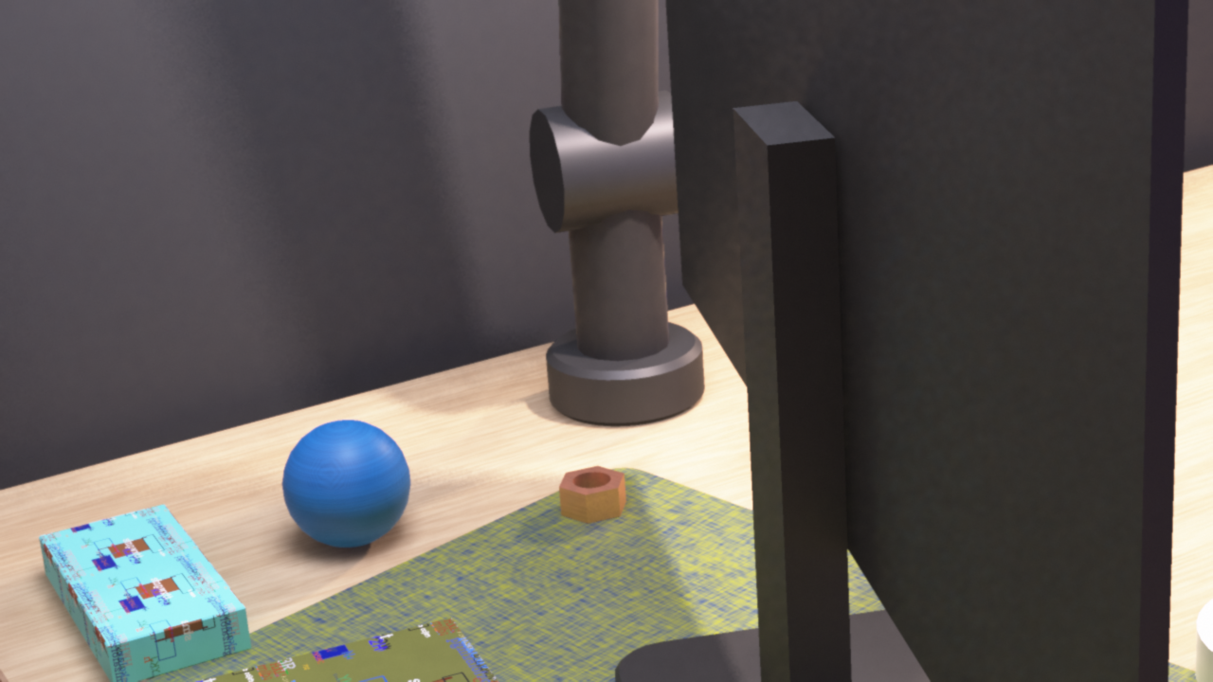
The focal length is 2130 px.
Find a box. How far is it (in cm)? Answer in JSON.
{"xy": [144, 595], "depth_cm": 103.0}
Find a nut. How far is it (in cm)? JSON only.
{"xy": [592, 494], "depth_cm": 111.9}
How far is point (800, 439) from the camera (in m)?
0.804
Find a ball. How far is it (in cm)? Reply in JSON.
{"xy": [346, 483], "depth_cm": 107.9}
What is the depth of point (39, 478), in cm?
126.2
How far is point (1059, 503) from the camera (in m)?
0.578
